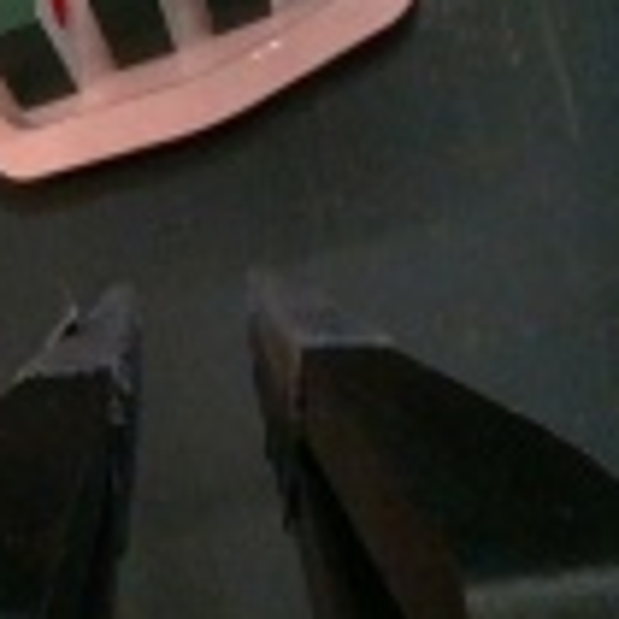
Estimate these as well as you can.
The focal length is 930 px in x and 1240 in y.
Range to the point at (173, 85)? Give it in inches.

11.5 inches.

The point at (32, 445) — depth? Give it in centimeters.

9.5 centimeters.

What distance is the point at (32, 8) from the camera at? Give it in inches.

10.7 inches.

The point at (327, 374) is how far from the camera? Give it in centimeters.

11.1 centimeters.

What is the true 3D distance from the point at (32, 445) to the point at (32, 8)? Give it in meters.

0.201 meters.

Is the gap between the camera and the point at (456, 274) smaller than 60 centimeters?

Yep.

